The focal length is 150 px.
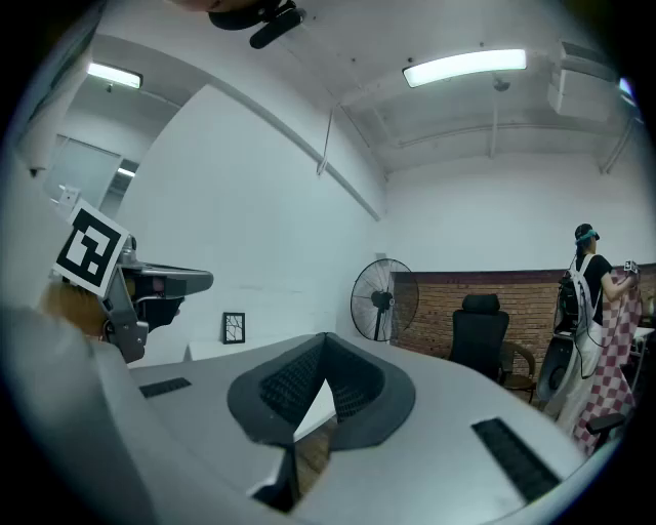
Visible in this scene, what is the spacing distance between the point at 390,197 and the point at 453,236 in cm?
111.2

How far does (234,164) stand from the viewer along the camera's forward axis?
26.97 inches

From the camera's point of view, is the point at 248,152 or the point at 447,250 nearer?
the point at 248,152

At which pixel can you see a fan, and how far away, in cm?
[381,300], 133.9 cm

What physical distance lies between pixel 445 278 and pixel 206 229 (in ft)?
7.50

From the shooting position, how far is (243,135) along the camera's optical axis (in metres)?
0.71

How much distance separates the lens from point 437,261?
162.8cm

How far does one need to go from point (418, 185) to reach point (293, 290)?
7.559 feet

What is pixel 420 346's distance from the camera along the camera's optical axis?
157.8cm

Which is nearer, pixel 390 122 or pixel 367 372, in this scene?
pixel 367 372

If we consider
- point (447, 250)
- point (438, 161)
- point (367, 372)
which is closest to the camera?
point (367, 372)

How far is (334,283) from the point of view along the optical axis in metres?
1.29

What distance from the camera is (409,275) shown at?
58.38 inches

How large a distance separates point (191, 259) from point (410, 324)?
2204 millimetres

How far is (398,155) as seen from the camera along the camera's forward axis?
6.689ft

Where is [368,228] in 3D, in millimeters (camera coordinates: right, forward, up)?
(516, 1851, 355)

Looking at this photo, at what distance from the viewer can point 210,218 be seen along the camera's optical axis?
0.61 m

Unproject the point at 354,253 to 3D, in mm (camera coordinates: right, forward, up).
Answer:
(280, 1556, 33)

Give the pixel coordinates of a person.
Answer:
[589, 277]
